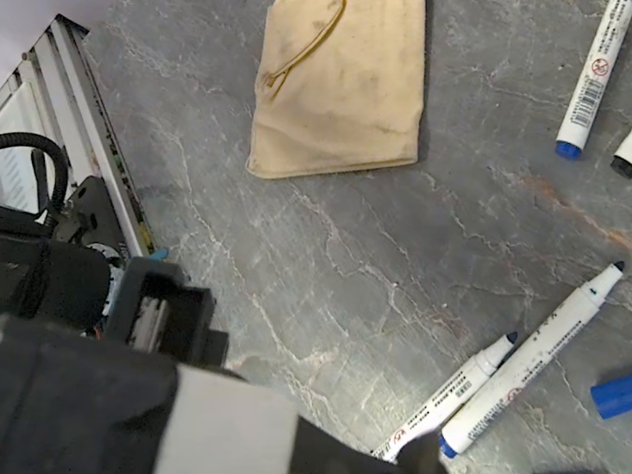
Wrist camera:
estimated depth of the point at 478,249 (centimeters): 31.4
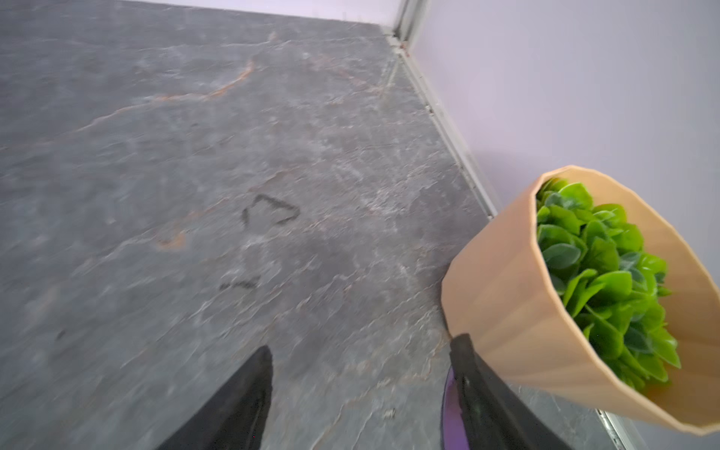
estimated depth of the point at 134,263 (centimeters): 18.1
